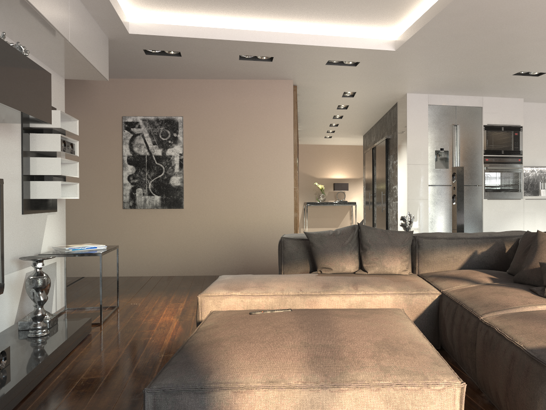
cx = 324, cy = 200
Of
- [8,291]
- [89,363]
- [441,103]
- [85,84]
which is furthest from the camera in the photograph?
[441,103]

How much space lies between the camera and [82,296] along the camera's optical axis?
187 inches

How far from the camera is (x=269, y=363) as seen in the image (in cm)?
164

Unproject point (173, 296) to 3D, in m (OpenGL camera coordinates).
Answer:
(-1.53, -0.97, -4.75)

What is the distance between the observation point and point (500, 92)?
6762 mm

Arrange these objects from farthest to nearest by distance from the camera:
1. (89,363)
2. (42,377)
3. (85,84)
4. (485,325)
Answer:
(85,84) → (89,363) → (42,377) → (485,325)

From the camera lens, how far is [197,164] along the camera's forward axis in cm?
597

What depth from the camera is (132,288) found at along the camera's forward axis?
5176mm

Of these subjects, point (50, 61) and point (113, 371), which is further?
point (50, 61)

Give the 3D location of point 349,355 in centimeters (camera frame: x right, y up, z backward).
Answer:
(9, -56, -169)

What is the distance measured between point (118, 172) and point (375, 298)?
14.0ft

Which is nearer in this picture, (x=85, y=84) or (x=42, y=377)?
(x=42, y=377)

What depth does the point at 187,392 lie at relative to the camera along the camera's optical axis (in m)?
1.51

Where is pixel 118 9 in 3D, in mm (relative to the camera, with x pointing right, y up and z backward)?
(-1701, 1569, -3869)

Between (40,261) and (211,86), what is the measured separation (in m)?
3.38

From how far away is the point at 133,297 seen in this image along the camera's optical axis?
15.3 ft

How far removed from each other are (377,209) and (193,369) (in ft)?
25.4

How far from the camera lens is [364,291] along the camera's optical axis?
300 cm

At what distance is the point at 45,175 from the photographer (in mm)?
3617

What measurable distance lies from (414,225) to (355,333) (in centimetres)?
508

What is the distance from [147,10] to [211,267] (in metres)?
3.12

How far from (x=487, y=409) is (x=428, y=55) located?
3.81 m
